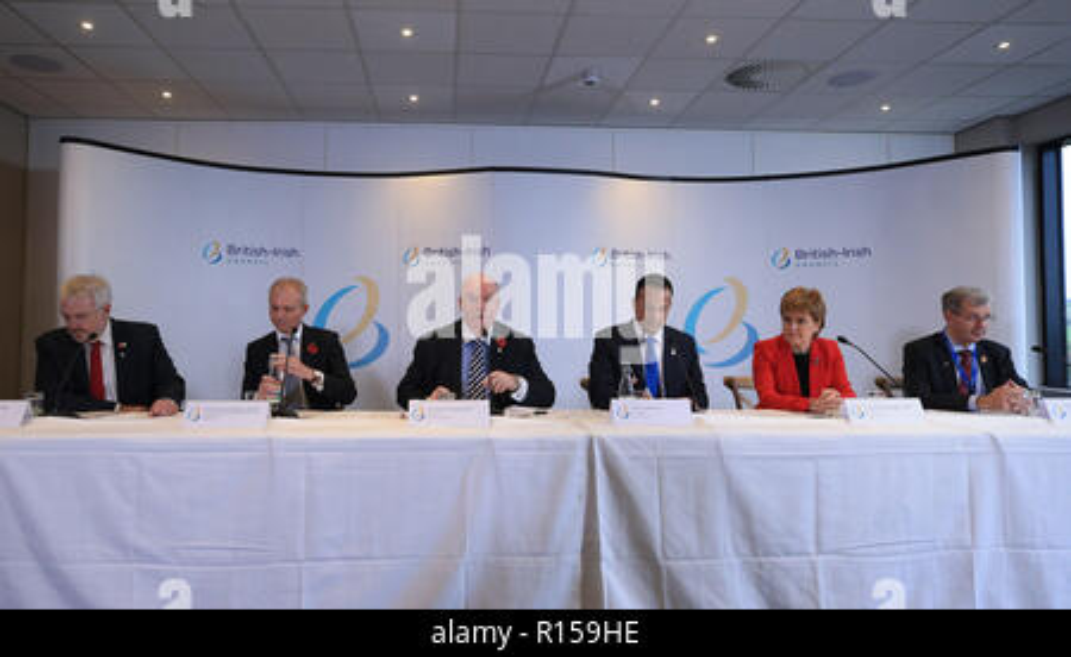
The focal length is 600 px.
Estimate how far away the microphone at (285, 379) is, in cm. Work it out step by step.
Opposite edges: (285, 333), (286, 416)
True span across the view ≈ 26.0 cm
Span in the image = √((286 - 285)² + (416 - 333)²) = 83 px
Distance from the camera = focal length × true span / span in the image = 600 × 26.0 / 83 = 188.0 cm
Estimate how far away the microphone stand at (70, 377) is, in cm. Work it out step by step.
Opposite edges: (65, 328), (65, 415)
True span across the view ≈ 28.9 cm
Span in the image = 415 - 328 = 87 px
Distance from the camera = focal length × true span / span in the image = 600 × 28.9 / 87 = 199.3 cm
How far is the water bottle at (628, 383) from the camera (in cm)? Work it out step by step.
Opposite edges: (628, 364), (628, 397)
True span across the view ≈ 10.7 cm
Span in the image = 397 - 364 = 33 px
Distance from the camera = focal length × true span / span in the image = 600 × 10.7 / 33 = 194.5 cm
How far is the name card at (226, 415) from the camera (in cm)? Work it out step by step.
Opposite edges: (183, 413), (271, 413)
True span across the view ≈ 23.9 cm
Span in the image = 271 - 183 = 88 px
Distance from the camera = focal length × true span / span in the image = 600 × 23.9 / 88 = 163.0 cm
